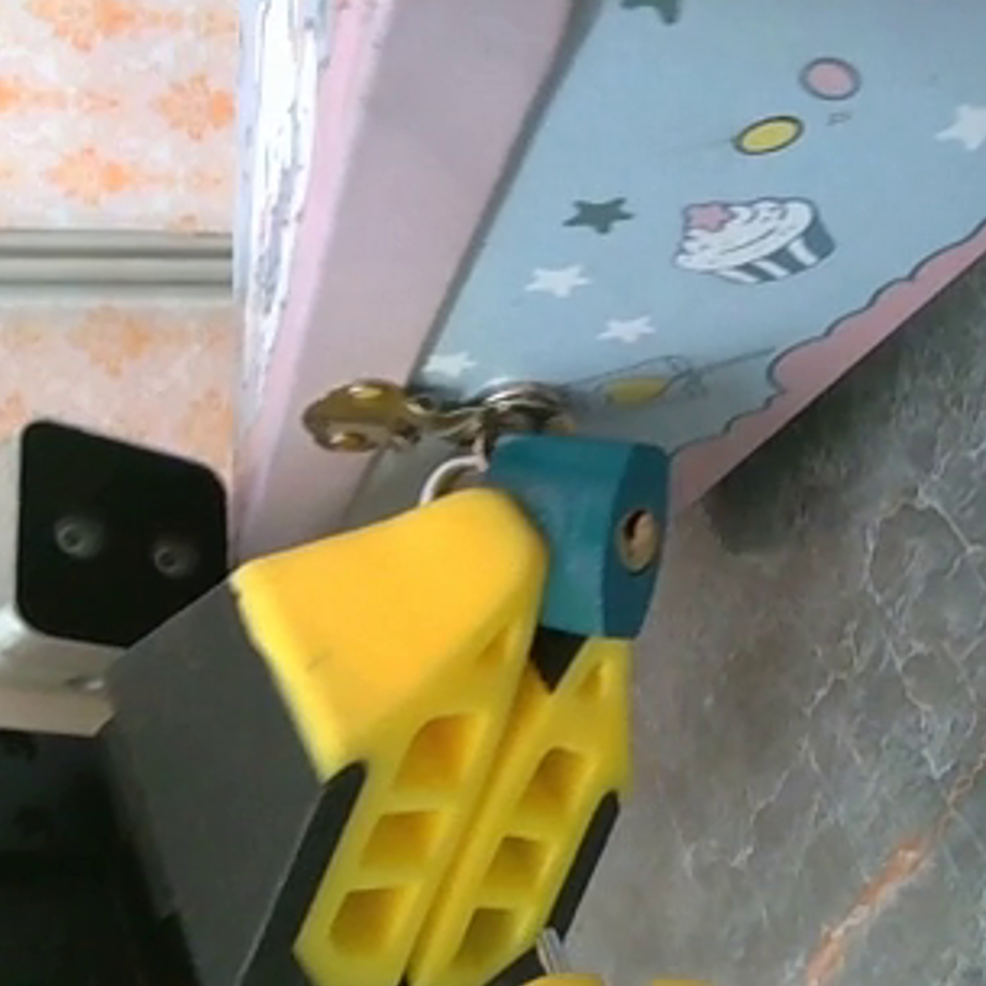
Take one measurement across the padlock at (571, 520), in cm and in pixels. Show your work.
True size ≈ 2.4 cm
Edges: (563, 630), (578, 437)
Size in the image = √((578 − 563)² + (630 − 437)²) = 194 px
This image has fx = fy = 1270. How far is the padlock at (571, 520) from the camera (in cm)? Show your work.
Distance from the camera = focal length × true size ÷ size in the image = 1270 × 2.4 ÷ 194 = 15.7 cm
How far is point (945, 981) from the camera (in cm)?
19.0
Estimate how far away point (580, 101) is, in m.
0.115
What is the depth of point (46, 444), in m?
0.213
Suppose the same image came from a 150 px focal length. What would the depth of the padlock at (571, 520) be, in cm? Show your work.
Distance from the camera = focal length × true size ÷ size in the image = 150 × 2.4 ÷ 194 = 1.9 cm
